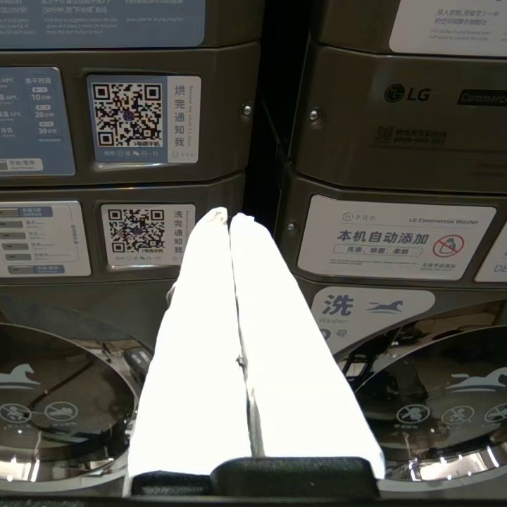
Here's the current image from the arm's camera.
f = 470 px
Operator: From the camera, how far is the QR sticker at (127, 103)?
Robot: 16.2 in.
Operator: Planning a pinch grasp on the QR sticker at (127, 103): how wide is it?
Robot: 2.4 in.
